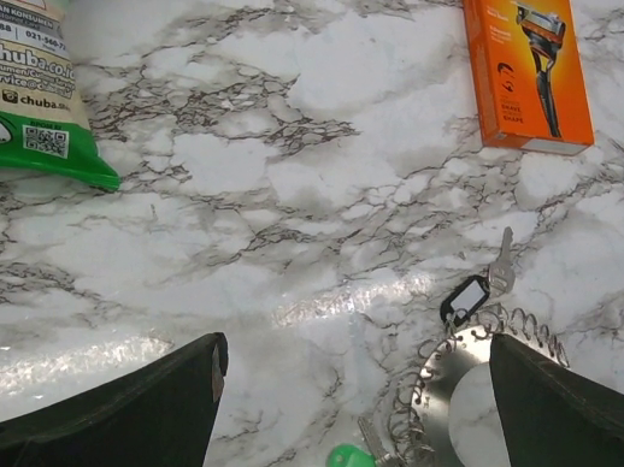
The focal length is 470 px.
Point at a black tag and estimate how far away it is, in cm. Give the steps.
Pixel: (471, 294)
Endpoints: (455, 290), (476, 311)
Apparent span = sqrt((476 - 455)^2 + (311 - 290)^2) = 30 px
Real span: about 2.3 cm
Distance = focal length * real span / apparent span = 470 * 2.3 / 30 = 36.0 cm
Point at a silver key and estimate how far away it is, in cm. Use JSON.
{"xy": [500, 269], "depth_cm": 36.6}
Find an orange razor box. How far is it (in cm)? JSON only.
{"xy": [522, 40], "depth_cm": 39.3}
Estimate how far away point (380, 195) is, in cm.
33.9
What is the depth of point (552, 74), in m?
0.399
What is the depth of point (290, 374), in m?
0.291
